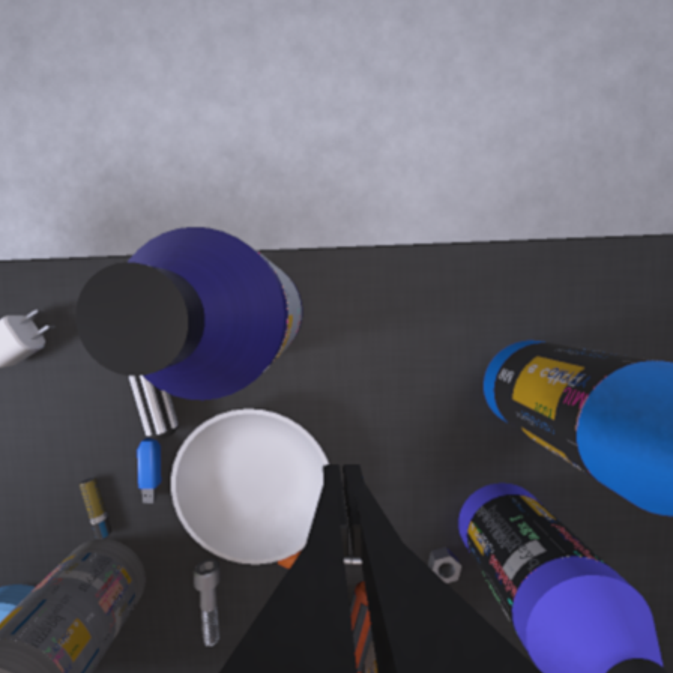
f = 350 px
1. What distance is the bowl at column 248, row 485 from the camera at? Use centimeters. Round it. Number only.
25
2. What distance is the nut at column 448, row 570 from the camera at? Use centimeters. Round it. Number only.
26
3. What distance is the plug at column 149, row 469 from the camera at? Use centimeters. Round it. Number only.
24
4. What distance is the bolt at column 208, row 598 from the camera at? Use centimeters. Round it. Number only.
24
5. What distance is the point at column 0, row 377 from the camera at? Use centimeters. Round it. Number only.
24
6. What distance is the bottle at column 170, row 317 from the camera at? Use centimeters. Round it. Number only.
9
